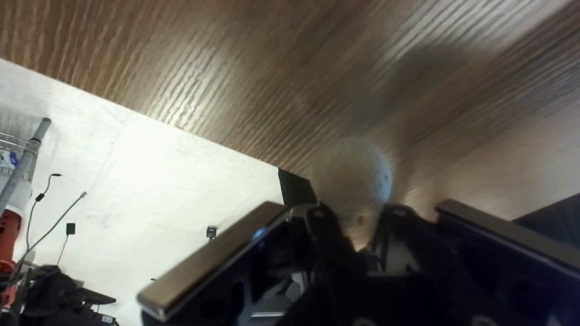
The brown plushy at (351, 176) appears at a camera distance of 13.9 cm.
The distance between the lens and the point at (352, 210) is 13.8 cm.
The estimated distance from the point at (206, 273) to the brown plushy at (351, 176) is 7.2 cm.
In the real scene, the point at (242, 299) and the point at (352, 210) are separated by 5.5 cm, point to point.
Measured from the camera, the point at (562, 252) is 10.2 cm away.
The distance from the point at (340, 244) to the point at (284, 215) is 3.2 cm.
In this image, the depth of the point at (340, 244) is roughly 10.1 cm.
Of the point at (206, 273) and the point at (284, 215), the lower depth value goes to the point at (206, 273).
